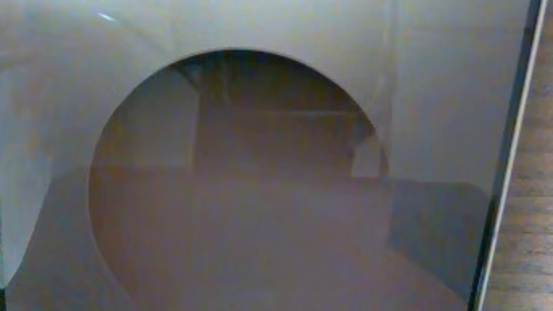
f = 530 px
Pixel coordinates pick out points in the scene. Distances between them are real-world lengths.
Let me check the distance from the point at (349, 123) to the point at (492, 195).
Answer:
Around 2.7 centimetres
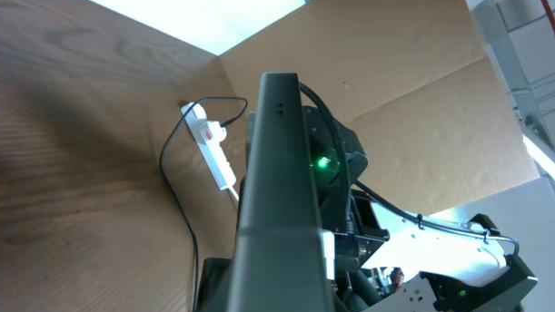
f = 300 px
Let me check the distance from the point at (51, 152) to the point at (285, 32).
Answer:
Around 83.1 centimetres
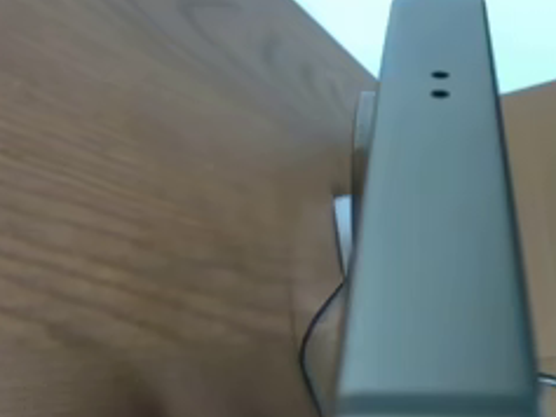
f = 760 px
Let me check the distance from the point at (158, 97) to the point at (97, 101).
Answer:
Around 6.7 centimetres
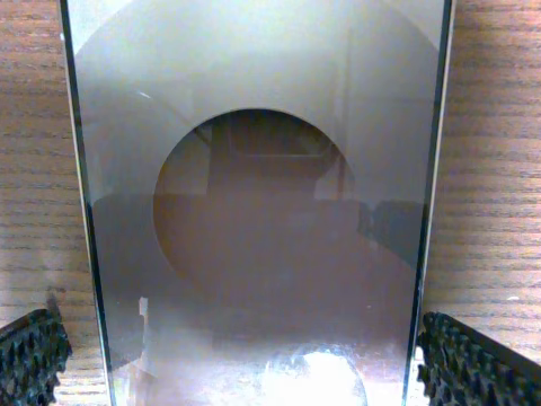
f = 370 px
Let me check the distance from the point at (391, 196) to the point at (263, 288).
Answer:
Around 3.7 centimetres
